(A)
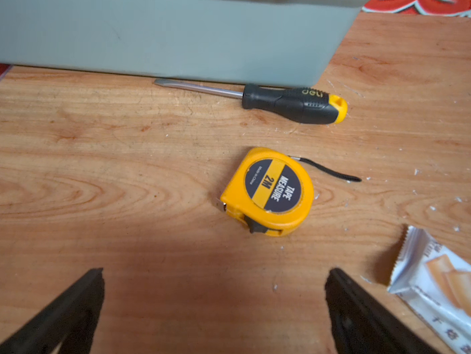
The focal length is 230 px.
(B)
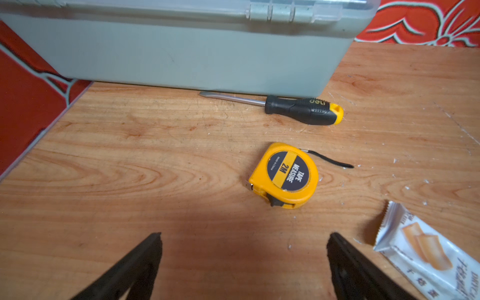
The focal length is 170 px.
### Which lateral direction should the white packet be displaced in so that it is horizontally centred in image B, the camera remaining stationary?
Left

